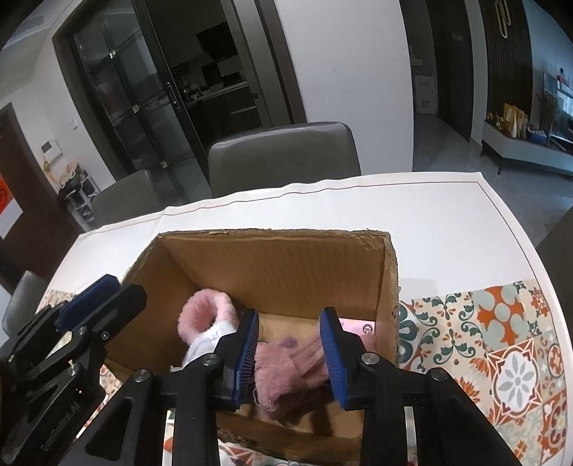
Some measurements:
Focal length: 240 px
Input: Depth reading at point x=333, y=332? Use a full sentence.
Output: Looking through the camera, point x=333, y=332 is about 96 mm away.
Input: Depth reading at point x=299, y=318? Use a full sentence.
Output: Looking through the camera, point x=299, y=318 is about 273 mm away.
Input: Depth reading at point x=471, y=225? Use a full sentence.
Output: Looking through the camera, point x=471, y=225 is about 312 mm away.
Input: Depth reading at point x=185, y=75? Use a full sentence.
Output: Looking through the camera, point x=185, y=75 is about 2810 mm away.
